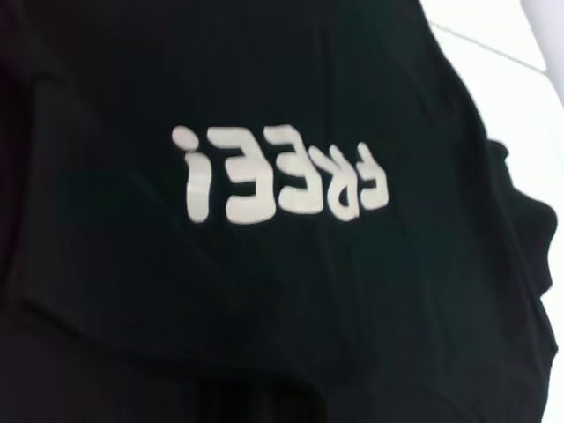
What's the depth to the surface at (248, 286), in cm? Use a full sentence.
The surface at (248, 286) appears at a camera distance of 25.6 cm.

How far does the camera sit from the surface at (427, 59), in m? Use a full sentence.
The camera sees the surface at (427, 59) at a depth of 0.502 m.

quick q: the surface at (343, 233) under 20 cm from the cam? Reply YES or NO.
NO

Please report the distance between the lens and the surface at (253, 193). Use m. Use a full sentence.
The depth of the surface at (253, 193) is 0.280 m.

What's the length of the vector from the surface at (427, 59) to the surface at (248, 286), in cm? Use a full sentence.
Going straight from the surface at (427, 59) to the surface at (248, 286) covers 34.1 cm.

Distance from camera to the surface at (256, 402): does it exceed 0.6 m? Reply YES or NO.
NO

